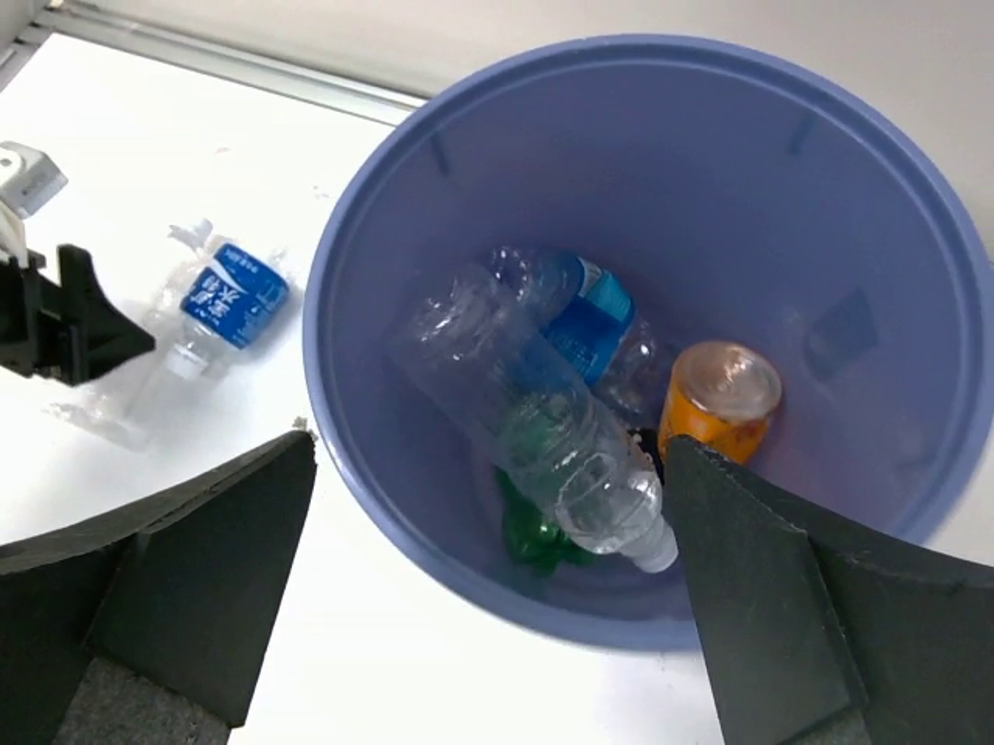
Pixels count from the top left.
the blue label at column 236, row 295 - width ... 6.4 centimetres
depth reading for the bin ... 30.1 centimetres
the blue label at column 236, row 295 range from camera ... 49.6 centimetres
